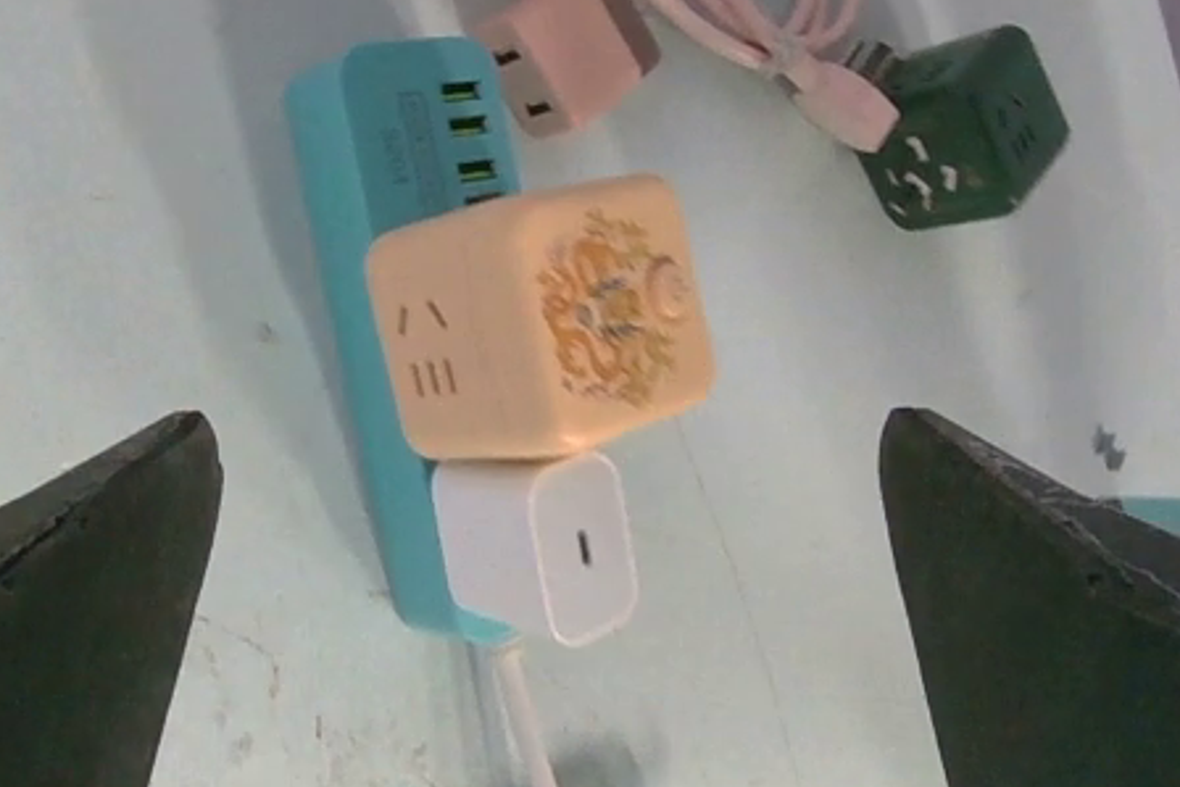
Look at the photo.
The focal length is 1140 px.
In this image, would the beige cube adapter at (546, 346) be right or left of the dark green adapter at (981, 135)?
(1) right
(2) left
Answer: (2) left
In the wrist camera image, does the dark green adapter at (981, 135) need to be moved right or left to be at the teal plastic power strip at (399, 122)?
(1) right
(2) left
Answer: (2) left
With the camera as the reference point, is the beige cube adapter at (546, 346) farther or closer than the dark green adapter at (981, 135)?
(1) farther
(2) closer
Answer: (2) closer
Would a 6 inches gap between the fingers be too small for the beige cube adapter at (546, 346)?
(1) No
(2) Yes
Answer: (1) No
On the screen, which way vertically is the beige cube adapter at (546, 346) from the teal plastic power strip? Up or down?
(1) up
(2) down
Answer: (2) down
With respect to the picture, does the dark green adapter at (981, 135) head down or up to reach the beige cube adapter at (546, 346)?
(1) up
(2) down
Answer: (2) down
